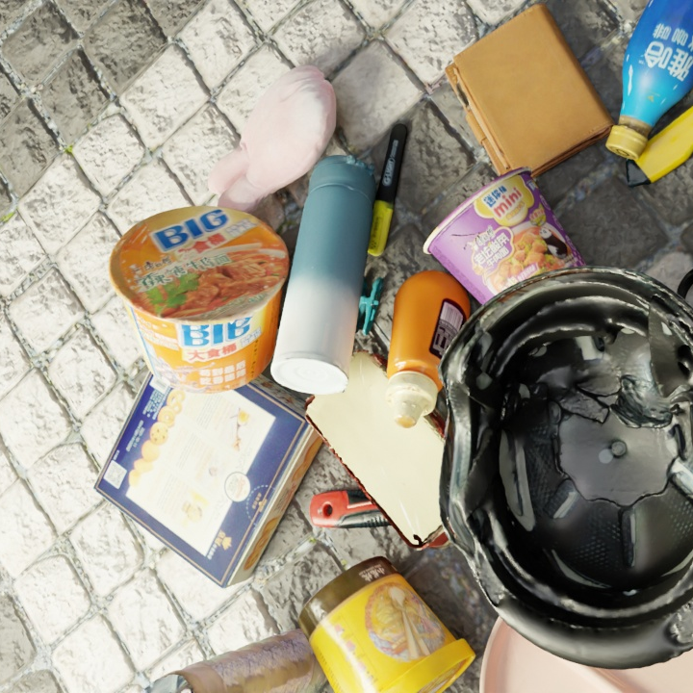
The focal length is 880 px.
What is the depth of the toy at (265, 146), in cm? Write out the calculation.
Opposite edges: (323, 72), (233, 208)
Physical size across the line of sight ≈ 15.3 cm
Size in pixels = √((323 - 233)² + (208 - 72)²) = 163 px
Depth = focal length × physical size / size in pixels = 880 × 15.3 / 163 = 82.6 cm
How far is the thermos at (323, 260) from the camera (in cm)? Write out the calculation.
Opposite edges: (344, 155), (303, 393)
Physical size across the line of sight ≈ 20.9 cm
Size in pixels = √((344 - 303)² + (393 - 155)²) = 242 px
Depth = focal length × physical size / size in pixels = 880 × 20.9 / 242 = 76.0 cm
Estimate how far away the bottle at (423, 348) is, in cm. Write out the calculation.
Opposite edges: (448, 274), (395, 421)
Physical size across the line of sight ≈ 12.9 cm
Size in pixels = √((448 - 395)² + (421 - 274)²) = 156 px
Depth = focal length × physical size / size in pixels = 880 × 12.9 / 156 = 72.8 cm
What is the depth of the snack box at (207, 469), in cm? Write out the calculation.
Opposite edges: (264, 378), (171, 550)
Physical size across the line of sight ≈ 18.7 cm
Size in pixels = √((264 - 171)² + (550 - 378)²) = 196 px
Depth = focal length × physical size / size in pixels = 880 × 18.7 / 196 = 84.0 cm
